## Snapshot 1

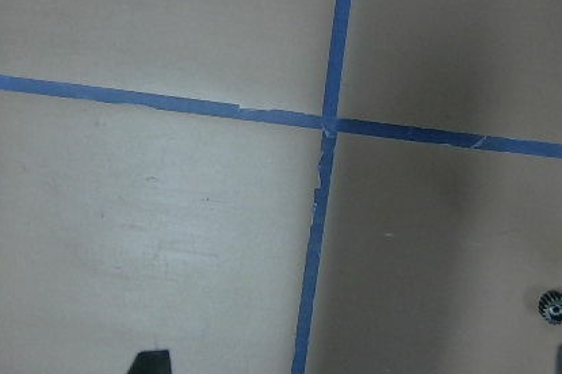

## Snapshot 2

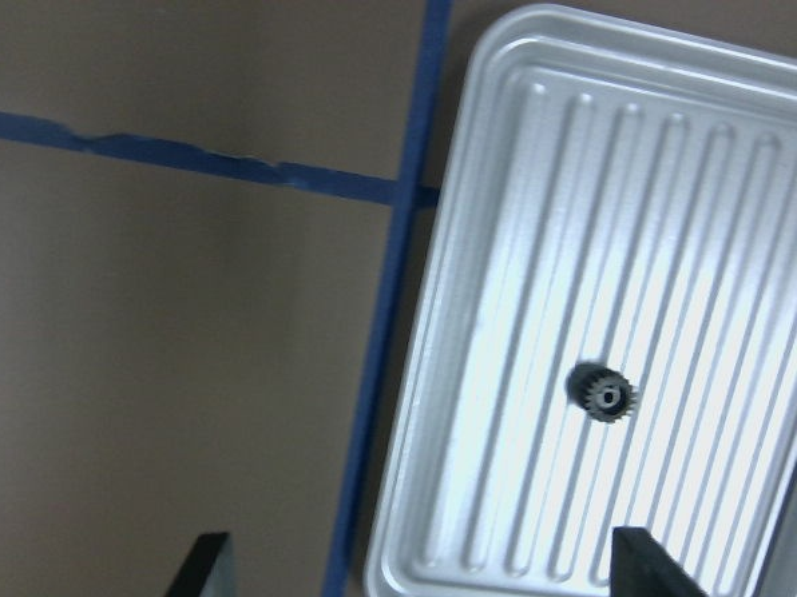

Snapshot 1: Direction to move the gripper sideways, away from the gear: left.
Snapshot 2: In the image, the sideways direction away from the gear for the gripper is left.
